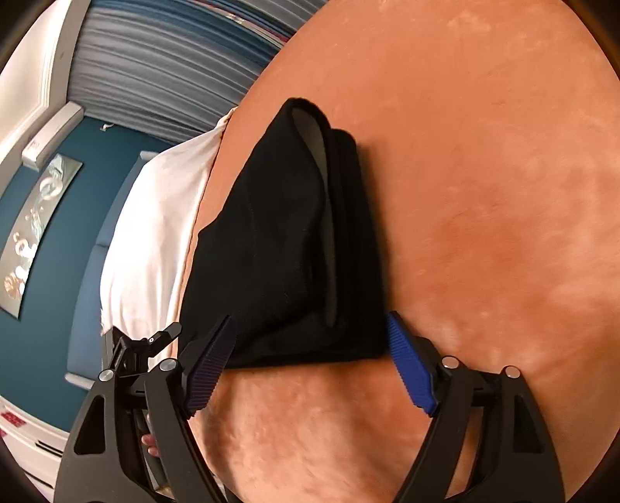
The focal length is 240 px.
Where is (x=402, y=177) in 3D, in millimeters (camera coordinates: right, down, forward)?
(62, -50, 143)

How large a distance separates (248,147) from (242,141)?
0.14 meters

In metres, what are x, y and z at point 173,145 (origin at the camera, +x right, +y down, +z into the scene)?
(-1.452, -1.168, 2.094)

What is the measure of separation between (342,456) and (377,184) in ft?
0.60

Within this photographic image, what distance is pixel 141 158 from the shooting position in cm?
171.0

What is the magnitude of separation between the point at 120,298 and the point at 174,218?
44.2 cm

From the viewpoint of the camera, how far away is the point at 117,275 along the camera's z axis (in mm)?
831

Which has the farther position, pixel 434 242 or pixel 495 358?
pixel 434 242

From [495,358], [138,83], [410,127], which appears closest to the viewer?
[495,358]

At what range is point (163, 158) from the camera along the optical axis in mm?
1047

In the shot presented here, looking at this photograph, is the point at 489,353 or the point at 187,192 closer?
the point at 489,353

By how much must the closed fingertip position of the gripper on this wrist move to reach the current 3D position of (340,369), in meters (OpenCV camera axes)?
(0.019, 0.036, 0.006)

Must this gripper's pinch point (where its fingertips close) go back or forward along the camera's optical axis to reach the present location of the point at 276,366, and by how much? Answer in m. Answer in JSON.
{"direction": "forward", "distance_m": 0.050}

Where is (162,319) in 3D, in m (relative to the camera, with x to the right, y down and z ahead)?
(-0.564, 0.256, 0.782)

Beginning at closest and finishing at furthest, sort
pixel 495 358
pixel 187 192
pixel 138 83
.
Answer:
pixel 495 358, pixel 187 192, pixel 138 83

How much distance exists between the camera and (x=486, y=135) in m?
0.10

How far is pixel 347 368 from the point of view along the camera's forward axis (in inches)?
5.22

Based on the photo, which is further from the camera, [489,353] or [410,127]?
[410,127]

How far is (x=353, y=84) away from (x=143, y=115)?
101.01 inches

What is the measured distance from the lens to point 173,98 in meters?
1.61

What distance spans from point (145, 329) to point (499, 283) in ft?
3.43

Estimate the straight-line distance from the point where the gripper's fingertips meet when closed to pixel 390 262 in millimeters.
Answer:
57

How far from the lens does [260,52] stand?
1.33m

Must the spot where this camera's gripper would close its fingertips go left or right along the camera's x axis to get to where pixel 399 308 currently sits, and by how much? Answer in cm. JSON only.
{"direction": "right", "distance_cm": 4.8}

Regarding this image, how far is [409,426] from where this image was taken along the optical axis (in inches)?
3.42

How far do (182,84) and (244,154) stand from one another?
182.3cm

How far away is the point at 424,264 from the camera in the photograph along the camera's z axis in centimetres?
11.5
